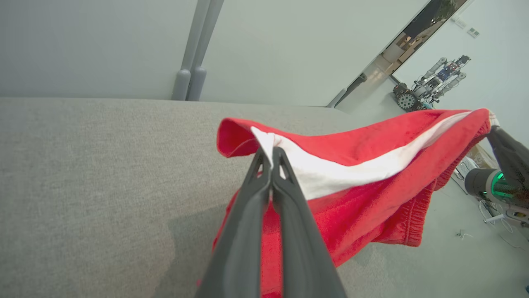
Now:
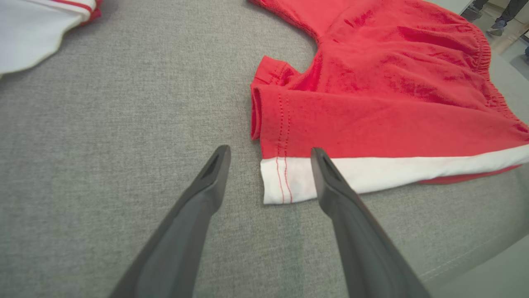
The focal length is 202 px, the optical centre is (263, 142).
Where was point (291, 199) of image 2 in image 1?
out of view
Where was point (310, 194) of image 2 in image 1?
out of view
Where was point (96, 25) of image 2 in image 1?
out of view
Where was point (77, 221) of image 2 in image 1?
out of view
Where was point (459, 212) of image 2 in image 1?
out of view
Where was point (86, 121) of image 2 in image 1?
out of view
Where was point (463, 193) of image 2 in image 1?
out of view
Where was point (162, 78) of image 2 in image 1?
out of view
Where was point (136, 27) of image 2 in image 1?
out of view
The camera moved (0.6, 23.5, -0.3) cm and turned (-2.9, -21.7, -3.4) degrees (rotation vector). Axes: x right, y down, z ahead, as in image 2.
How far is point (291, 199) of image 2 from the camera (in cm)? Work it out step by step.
Match in image 1: out of view, so can't triangulate
Depth by eye: about 11.9 cm
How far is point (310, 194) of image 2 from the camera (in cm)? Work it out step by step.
Match in image 1: out of view, so can't triangulate
Depth by eye: about 12.4 cm
